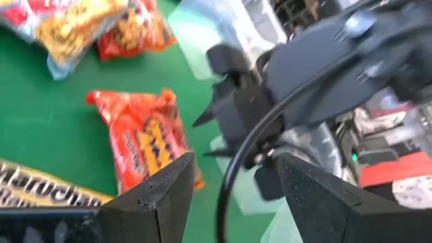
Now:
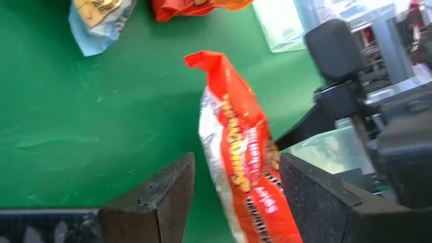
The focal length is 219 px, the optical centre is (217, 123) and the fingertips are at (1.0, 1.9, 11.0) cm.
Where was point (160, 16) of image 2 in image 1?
[104, 59]
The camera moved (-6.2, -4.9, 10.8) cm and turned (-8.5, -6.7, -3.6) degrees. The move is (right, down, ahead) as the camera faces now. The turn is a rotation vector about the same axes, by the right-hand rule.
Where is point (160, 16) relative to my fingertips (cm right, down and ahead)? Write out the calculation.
Match in image 1: (104, 59)
Lens distortion: small, but the shift is too small to rely on once the turn is undone
Depth by eye ≈ 16.8 cm
Right of the camera = (x − centre x) × depth / focal length = (160 − 217) × 16.8 / 219 = -4.4 cm
Down from the camera = (y − centre y) × depth / focal length = (16 − 123) × 16.8 / 219 = -8.2 cm
Offset = (right, down, depth) − fingertips = (-4.4, -8.2, 16.8) − (1.0, 1.9, 11.0) = (-5.4, -10.1, 5.8) cm
Between the fingers? no
